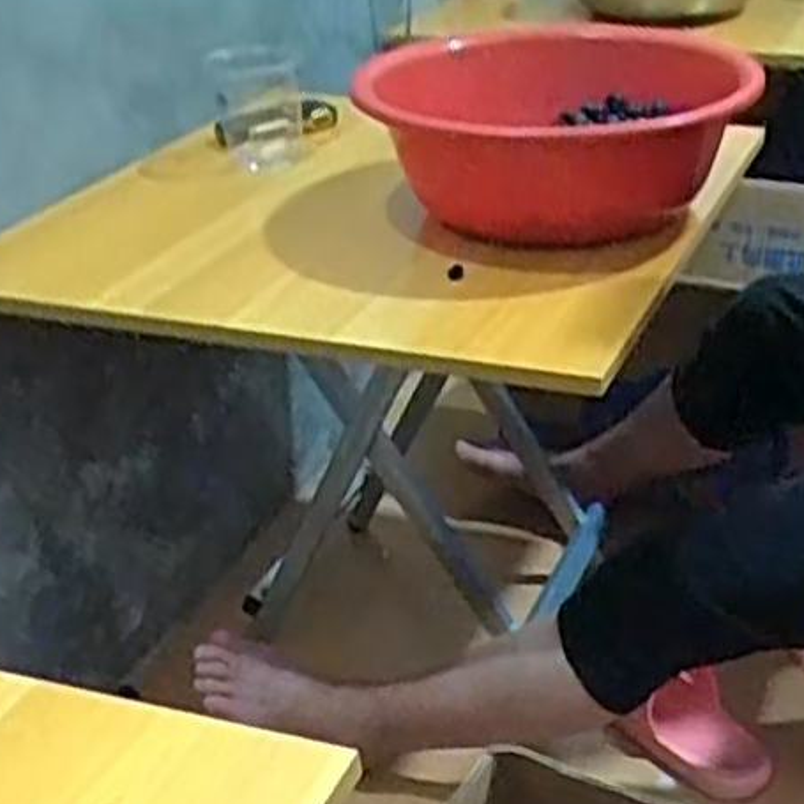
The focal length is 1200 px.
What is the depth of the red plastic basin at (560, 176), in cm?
101.3
